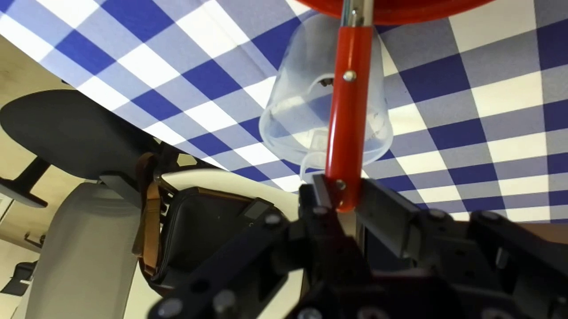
The photo places the handle seen at column 349, row 119 at a depth of 0.153 meters.
The distance separating the cup seen at column 284, row 115 and the handle seen at column 349, row 119 is roughly 0.053 meters.
The cup seen at column 284, row 115 has a depth from the camera of 0.195 meters.
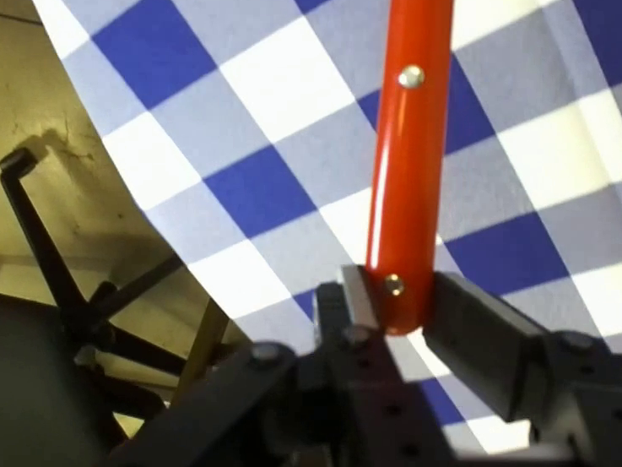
The photo places the spot at column 31, row 198 at a depth of 1.422 meters.
The distance separating the spot at column 31, row 198 and the spoon seen at column 412, row 152 is roughly 1.438 meters.
The spoon seen at column 412, row 152 has a depth from the camera of 0.155 meters.
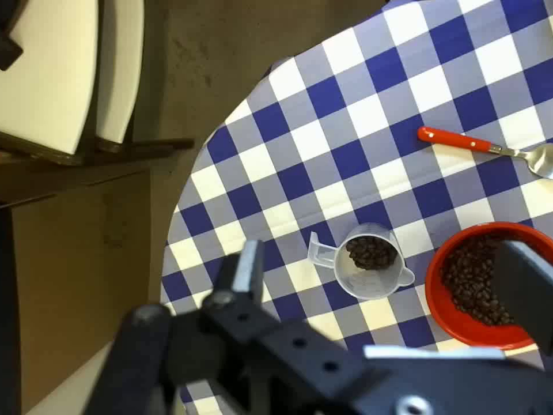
The photo places the spoon seen at column 504, row 151 at a depth of 0.502 meters.
The distance separating the spot at column 468, row 138 and the spoon seen at column 504, row 151 is roughly 0.047 meters.
The spot at column 429, row 257 has a depth from the camera of 0.562 meters.
